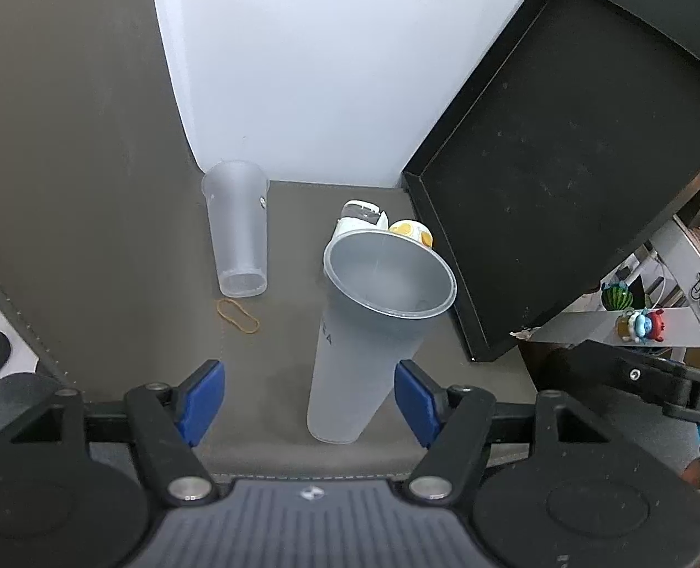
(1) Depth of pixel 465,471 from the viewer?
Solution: 6.6 centimetres
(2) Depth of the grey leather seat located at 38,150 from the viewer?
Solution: 15.9 centimetres
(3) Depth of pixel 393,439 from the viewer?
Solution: 38.7 centimetres
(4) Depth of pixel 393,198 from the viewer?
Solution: 61.6 centimetres
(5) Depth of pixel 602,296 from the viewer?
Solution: 40.5 centimetres
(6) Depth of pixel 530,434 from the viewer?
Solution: 9.0 centimetres
